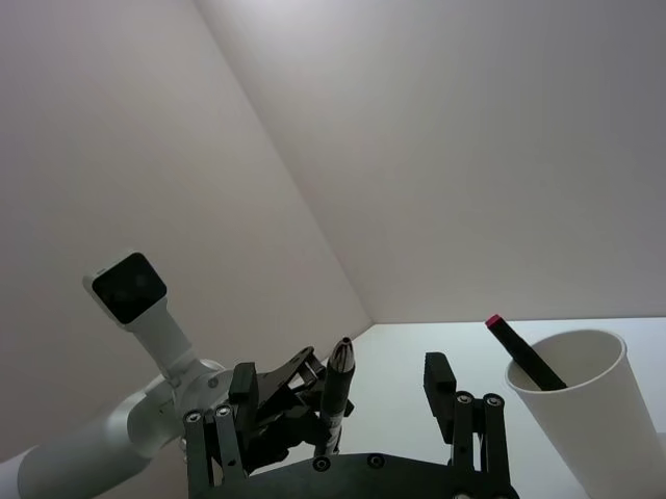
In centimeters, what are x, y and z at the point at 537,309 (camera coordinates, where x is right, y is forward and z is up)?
(32.5, 64.1, -9.3)

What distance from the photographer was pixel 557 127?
48.2 centimetres

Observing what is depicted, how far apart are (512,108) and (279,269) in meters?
0.643

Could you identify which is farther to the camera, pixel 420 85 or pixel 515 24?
pixel 420 85

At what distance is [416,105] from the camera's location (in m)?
0.633

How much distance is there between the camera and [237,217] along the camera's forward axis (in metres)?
0.961

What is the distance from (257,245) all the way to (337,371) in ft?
2.746

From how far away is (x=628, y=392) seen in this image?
0.278 meters

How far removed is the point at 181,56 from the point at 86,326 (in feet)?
2.041

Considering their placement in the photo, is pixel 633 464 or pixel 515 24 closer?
pixel 633 464

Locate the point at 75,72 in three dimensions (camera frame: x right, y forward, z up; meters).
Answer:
(-0.512, 0.814, 0.357)

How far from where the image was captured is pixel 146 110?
0.878 m

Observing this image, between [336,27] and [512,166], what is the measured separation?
0.373m

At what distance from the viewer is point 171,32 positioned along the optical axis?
0.923 meters

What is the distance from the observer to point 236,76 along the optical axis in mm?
1002

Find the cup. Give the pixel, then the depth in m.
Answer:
(585, 415), 0.279 m

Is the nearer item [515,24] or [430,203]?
[515,24]

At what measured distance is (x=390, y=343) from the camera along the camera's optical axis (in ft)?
2.944
